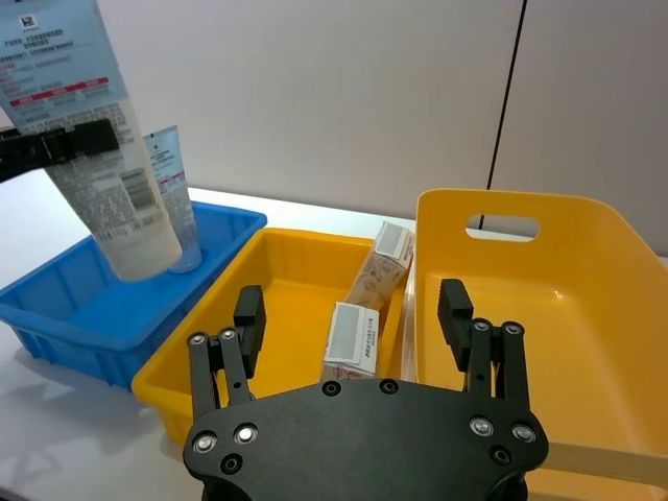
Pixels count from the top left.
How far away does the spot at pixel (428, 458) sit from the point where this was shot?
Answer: 10.0 cm
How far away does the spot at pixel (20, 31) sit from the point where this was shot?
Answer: 21.7 cm
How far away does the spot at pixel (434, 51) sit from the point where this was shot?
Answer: 46.9 cm
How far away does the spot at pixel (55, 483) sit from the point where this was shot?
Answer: 29.9 cm
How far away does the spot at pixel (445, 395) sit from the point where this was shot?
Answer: 11.6 cm
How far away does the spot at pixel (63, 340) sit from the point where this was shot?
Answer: 33.7 cm
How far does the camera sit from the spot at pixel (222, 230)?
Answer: 50.4 cm
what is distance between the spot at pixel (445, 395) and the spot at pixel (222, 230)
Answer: 42.9 cm
